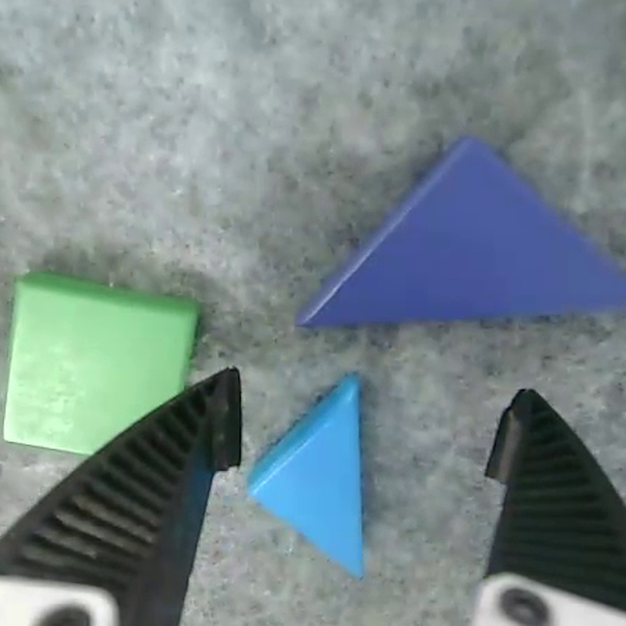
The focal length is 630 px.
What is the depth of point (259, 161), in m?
0.123
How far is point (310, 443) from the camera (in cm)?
13.3
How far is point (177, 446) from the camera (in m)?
0.103
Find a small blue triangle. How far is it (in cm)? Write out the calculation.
Pixel: (317, 471)
Edges: (249, 475), (361, 474)
Apparent span = √((361 − 249)² + (475 − 474)²) = 112 px
Actual span ≈ 2.5 cm
Distance = focal length × actual span ÷ apparent span = 630 × 2.5 ÷ 112 = 14.1 cm
